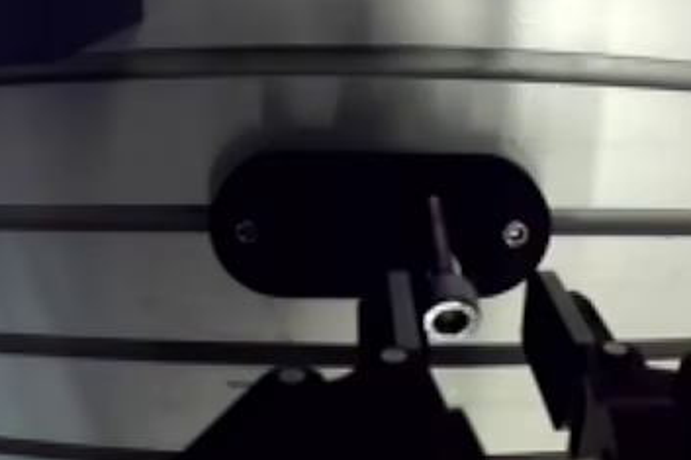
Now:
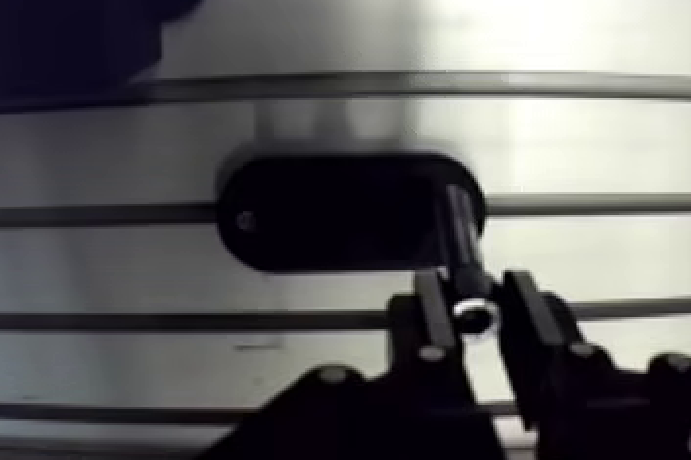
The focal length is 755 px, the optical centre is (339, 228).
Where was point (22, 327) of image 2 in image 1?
out of view
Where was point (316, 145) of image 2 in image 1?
[338, 137]
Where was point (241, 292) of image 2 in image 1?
[238, 318]
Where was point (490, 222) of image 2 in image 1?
[553, 241]
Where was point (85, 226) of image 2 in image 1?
[49, 229]
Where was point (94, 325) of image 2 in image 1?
[62, 348]
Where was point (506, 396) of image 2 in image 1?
[552, 445]
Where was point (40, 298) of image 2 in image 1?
out of view
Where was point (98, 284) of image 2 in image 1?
[65, 300]
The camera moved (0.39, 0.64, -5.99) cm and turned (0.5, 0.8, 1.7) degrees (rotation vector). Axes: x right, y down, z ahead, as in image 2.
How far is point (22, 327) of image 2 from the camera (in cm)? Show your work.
Same point in image 1: out of view, so can't triangulate
Depth by eye ≈ 31.9 cm
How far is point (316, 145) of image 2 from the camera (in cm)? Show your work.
Same point in image 1: (338, 137)
Lens distortion: small
Without the rotation = (338, 137) rotated by (-0.5, -0.8, -1.7) degrees = (325, 144)
Shift in x = 325 − 316 = 9 px, too small to triangulate
Depth by eye ≈ 28.9 cm
